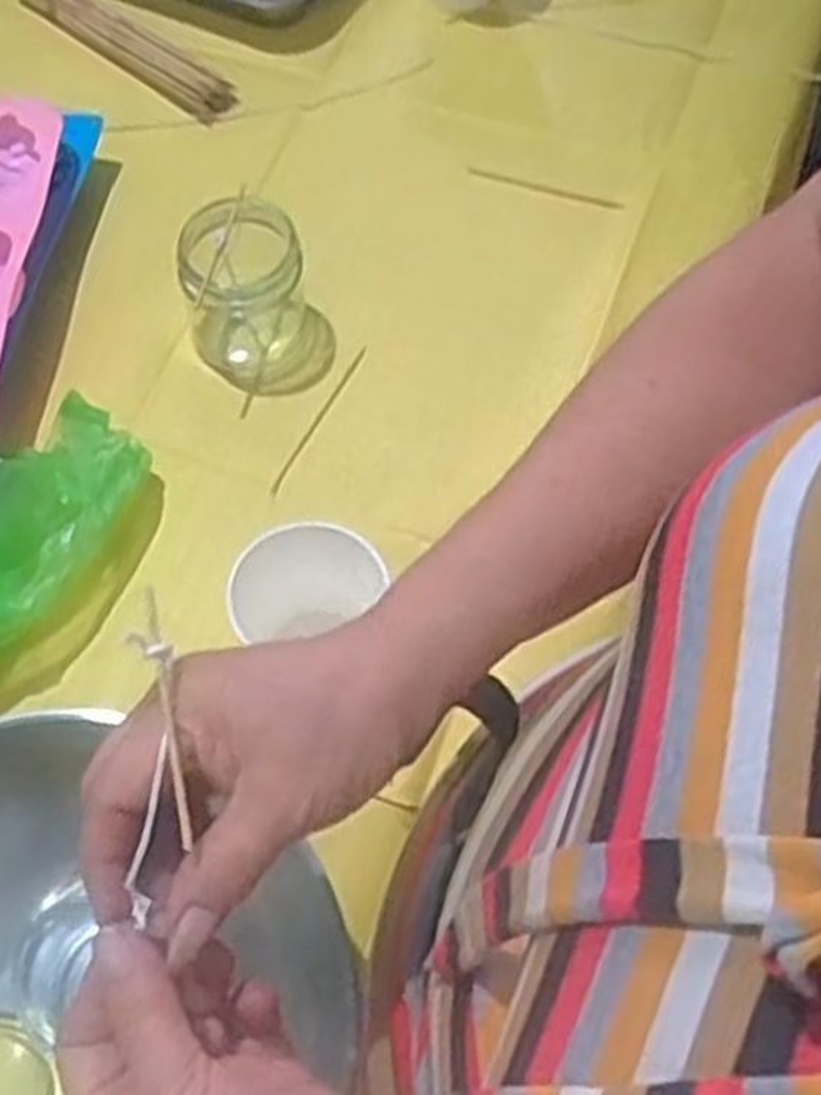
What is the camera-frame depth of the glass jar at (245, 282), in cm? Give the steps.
Edge pixels: (214, 200), (285, 395)
Actual span across the line of sight: about 12.0 cm
Span in the image = sqrt((285 - 214)^2 + (395 - 200)^2) = 208 px
Focal length: about 1160 px
Depth = focal length * actual span / span in the image = 1160 * 12.0 / 208 = 66.9 cm
